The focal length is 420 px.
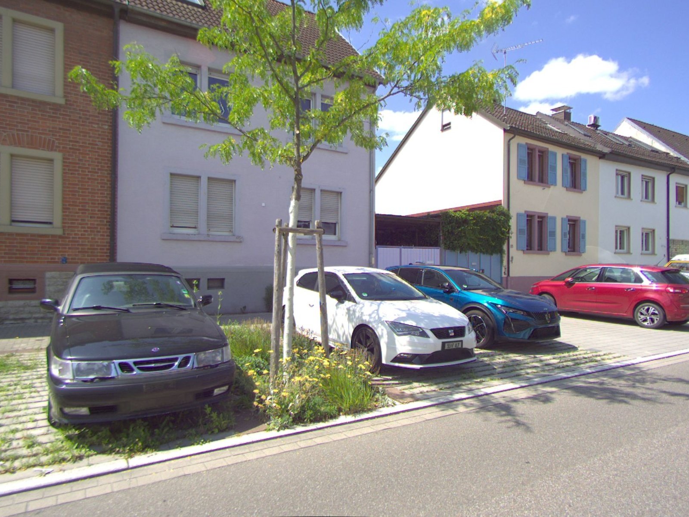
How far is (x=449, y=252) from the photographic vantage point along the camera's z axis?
16.6 metres

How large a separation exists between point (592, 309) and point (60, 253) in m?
14.1

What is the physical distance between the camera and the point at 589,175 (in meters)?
22.0

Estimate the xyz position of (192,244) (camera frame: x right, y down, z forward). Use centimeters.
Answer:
(-406, -34, 1114)

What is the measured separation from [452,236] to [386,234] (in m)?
3.76

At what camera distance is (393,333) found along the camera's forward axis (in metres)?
5.69

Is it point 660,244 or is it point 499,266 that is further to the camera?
point 660,244

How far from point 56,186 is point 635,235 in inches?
1078

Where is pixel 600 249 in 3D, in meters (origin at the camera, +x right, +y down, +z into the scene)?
(13.23, -0.44, 22.63)

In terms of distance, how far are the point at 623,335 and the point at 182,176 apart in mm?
11246

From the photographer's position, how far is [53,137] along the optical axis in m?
9.40

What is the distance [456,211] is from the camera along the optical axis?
1650 cm

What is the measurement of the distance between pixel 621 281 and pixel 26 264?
14886 millimetres

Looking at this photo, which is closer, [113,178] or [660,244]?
[113,178]

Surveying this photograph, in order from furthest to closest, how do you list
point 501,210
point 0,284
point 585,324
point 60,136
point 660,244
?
point 660,244 → point 501,210 → point 585,324 → point 60,136 → point 0,284

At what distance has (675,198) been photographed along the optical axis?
2745 centimetres

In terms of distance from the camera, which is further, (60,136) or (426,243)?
(426,243)

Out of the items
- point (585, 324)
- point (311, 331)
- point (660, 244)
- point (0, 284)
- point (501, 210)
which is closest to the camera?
point (311, 331)

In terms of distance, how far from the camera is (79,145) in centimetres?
968

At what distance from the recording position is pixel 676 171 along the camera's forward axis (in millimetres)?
26967

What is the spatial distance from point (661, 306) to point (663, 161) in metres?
18.7

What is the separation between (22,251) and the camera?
9065 millimetres

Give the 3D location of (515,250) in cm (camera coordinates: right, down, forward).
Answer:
(737, -31, 1878)
